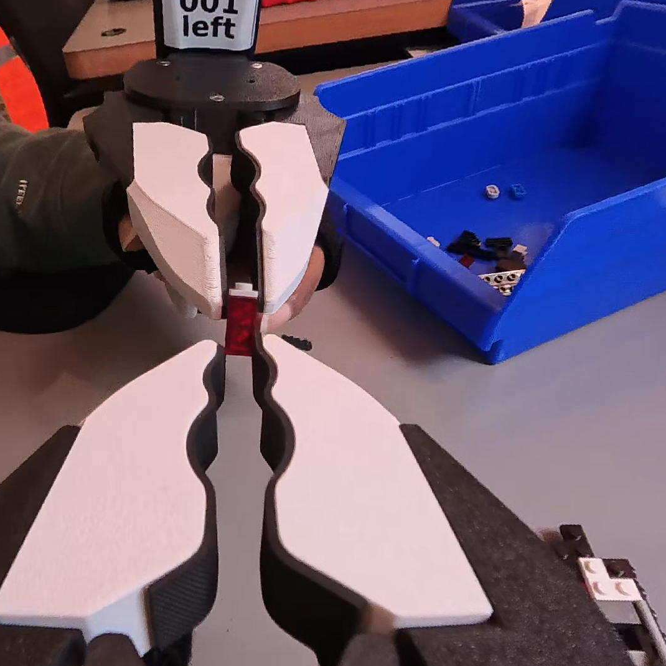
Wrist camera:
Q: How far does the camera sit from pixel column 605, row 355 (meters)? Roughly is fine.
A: Estimated at 0.32 meters.
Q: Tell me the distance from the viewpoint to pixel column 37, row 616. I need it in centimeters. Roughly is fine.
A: About 5 centimeters.
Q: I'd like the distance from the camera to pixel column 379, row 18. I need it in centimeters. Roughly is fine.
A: It's 69 centimeters away.
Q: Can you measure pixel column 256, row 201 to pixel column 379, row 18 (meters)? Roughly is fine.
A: Somewhere around 0.64 meters.
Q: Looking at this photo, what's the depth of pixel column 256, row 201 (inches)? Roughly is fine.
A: It's 6 inches away.
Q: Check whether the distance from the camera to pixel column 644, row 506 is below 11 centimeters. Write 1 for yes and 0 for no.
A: 0
